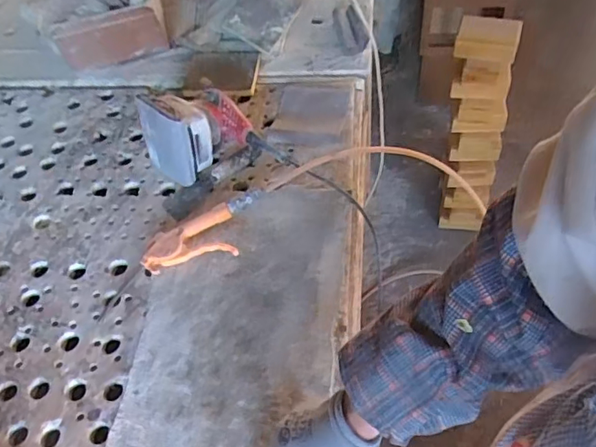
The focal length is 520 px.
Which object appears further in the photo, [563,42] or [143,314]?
[563,42]

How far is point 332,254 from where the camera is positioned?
67.7 cm

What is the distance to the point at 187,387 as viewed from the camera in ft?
1.975

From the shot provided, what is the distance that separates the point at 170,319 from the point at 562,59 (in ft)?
5.449

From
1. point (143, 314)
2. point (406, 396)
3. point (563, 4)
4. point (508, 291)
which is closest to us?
point (508, 291)

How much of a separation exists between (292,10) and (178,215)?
0.420m

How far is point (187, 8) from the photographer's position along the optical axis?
1.012m

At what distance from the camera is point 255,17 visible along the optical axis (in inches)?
36.28

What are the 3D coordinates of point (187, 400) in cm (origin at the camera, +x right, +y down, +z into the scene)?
(-12.9, 20.9, 59.2)

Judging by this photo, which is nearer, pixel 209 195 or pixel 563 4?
pixel 209 195

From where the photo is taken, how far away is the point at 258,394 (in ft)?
1.897

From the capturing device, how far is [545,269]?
29.1 centimetres

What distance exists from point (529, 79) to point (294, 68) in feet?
3.860

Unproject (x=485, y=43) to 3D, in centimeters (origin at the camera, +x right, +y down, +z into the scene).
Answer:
(35.2, -33.1, 99.9)

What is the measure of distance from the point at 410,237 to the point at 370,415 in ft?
3.686

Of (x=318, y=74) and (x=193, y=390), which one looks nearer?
(x=193, y=390)

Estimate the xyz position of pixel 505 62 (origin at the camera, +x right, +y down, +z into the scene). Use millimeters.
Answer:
(406, -307, 1032)

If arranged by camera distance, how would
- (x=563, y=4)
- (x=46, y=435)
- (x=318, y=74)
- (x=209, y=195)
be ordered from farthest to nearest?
(x=563, y=4), (x=318, y=74), (x=209, y=195), (x=46, y=435)

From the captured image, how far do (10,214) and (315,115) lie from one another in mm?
484

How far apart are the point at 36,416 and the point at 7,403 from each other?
0.042 m

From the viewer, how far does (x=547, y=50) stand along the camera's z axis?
1.752 m

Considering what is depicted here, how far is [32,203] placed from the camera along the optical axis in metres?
0.807

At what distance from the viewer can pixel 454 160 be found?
4.154 feet
